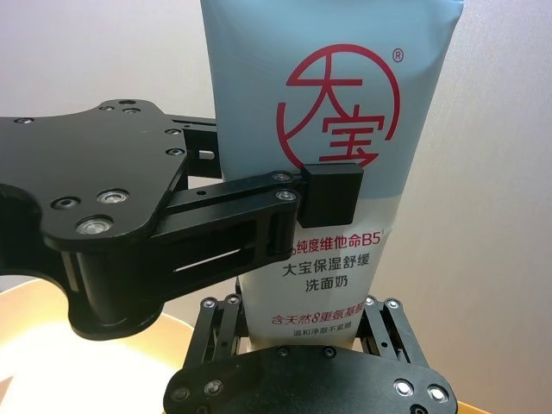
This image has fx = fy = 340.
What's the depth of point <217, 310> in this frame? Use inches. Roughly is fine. 6 in
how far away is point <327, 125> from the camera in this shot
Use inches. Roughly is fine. 4 in
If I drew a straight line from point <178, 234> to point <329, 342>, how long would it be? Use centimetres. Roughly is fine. 9 cm
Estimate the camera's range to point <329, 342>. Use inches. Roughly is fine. 5 in
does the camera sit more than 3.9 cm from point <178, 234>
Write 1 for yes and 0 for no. 1
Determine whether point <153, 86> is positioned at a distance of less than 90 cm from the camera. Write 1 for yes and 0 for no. 1
